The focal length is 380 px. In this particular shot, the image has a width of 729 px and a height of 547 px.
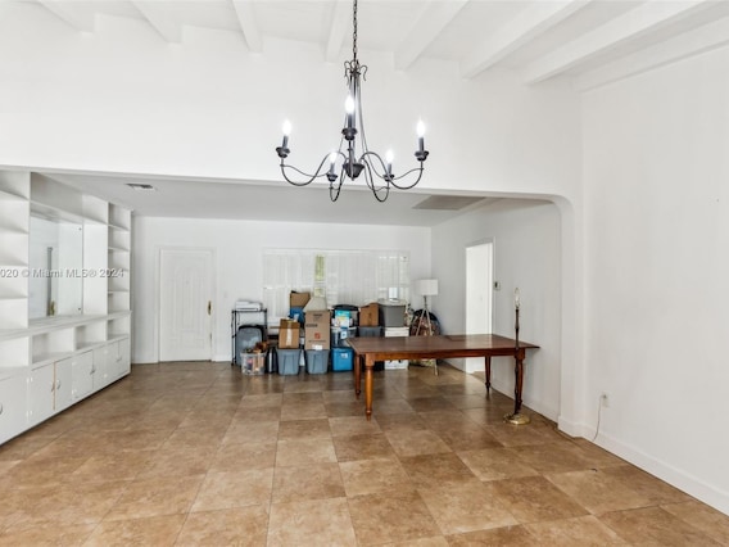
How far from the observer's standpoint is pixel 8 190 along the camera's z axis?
3.77 metres

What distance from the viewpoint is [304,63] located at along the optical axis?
313 cm

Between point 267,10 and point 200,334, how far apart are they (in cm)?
564

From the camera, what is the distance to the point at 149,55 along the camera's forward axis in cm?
294

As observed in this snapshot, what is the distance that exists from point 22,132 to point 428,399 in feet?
15.3

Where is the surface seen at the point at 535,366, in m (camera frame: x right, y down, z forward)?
(2.02, 1.10, 4.41)

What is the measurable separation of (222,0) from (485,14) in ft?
6.07

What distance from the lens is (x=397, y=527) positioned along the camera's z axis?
7.54ft

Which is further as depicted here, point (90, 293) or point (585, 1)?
point (90, 293)

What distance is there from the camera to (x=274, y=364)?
20.8ft

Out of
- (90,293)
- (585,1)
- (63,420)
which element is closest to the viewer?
(585,1)

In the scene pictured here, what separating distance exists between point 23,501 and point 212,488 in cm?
124

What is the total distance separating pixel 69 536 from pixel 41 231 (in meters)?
3.87

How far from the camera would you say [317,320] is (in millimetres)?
6328

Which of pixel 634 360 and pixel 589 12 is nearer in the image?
pixel 589 12

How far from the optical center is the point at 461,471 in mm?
2972

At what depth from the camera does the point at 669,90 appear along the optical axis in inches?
112

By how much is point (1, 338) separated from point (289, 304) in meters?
4.15

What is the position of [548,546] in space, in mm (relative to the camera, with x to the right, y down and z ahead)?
(1056, 1562, 2139)

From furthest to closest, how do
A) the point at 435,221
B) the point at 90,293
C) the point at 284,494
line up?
1. the point at 435,221
2. the point at 90,293
3. the point at 284,494

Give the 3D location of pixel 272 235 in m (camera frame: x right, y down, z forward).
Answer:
(-1.74, -0.72, 7.16)

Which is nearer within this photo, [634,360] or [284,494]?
[284,494]

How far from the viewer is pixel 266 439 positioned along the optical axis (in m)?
3.58
